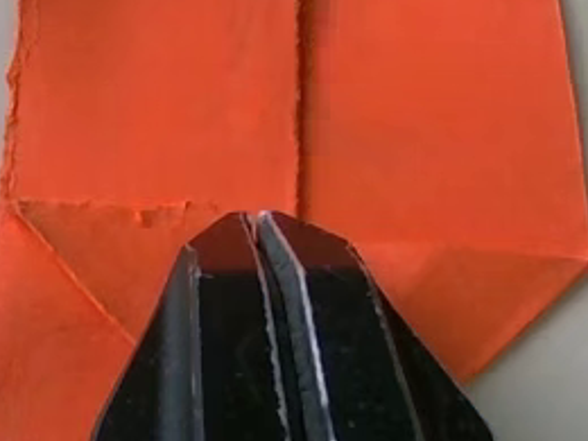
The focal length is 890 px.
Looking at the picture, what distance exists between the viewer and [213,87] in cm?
11.0

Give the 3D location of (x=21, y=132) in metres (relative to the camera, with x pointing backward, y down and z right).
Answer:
(-0.105, -0.011, -0.033)

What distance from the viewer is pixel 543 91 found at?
4.70 inches

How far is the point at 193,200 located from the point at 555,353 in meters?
0.045

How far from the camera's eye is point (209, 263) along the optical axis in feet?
0.285

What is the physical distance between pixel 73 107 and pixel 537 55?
0.061 m

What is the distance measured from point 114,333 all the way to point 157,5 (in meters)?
0.044

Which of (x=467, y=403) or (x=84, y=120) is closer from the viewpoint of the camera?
(x=467, y=403)

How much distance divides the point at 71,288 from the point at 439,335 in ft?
0.135

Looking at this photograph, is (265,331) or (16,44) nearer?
(265,331)

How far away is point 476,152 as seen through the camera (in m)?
0.112

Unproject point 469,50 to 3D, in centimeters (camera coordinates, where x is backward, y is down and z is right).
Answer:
(-12.0, -2.2, 2.3)

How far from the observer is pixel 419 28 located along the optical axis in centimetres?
12.0

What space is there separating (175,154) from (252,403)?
47mm

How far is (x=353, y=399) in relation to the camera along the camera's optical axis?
0.065 m

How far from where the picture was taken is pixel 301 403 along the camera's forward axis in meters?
0.066

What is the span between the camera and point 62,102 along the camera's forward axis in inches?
4.18

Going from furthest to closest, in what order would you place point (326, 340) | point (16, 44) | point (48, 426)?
1. point (16, 44)
2. point (48, 426)
3. point (326, 340)

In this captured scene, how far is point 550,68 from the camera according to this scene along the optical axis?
0.399 ft

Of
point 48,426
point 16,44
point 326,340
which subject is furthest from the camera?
point 16,44

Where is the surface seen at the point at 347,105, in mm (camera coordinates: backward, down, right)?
(-113, -14, 6)
